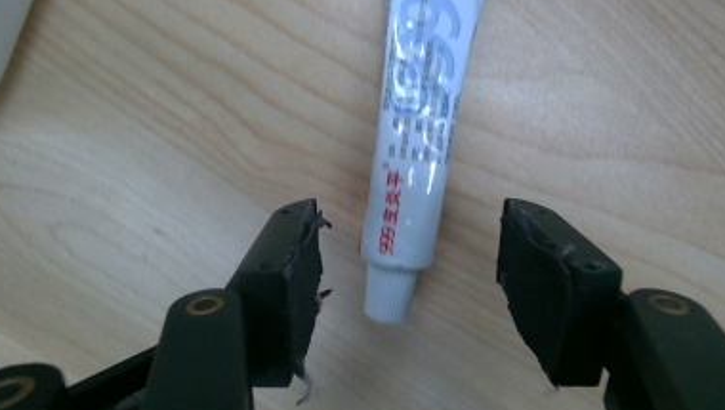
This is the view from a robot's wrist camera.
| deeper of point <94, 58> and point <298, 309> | Point <94, 58>. |
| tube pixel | <422, 123> |
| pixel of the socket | Not found. |
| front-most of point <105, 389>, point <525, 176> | Point <105, 389>. |
